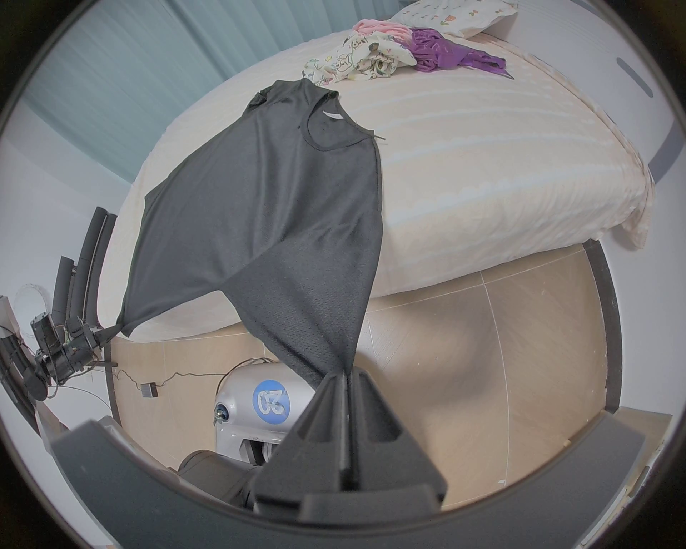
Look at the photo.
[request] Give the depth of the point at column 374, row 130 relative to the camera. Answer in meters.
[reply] About 0.224 m.
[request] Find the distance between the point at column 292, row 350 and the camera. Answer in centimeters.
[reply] It's 13.1 cm away.
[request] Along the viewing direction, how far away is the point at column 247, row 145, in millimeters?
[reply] Approximately 291 mm.
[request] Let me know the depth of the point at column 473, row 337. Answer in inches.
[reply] It's 19.1 in away.
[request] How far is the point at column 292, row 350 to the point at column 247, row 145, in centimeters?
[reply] It's about 37.8 cm.
